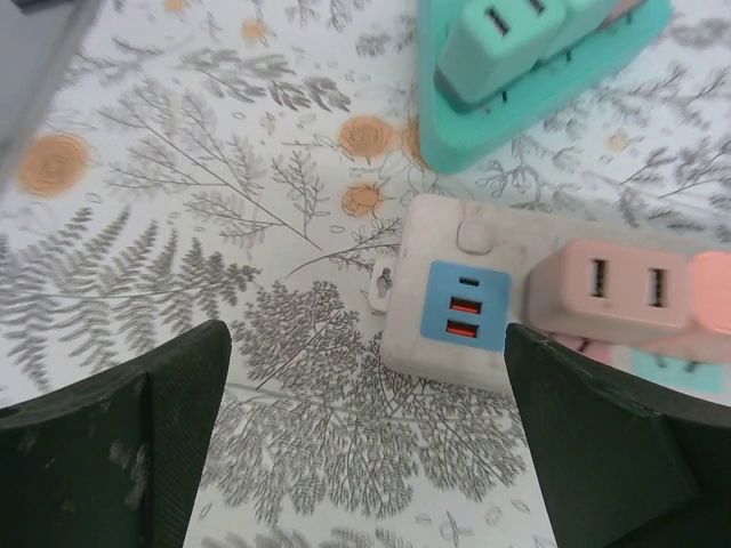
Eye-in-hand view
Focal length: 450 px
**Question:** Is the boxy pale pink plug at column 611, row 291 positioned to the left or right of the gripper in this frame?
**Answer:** right

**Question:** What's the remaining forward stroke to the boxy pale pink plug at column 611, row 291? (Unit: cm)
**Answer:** around 0.5 centimeters

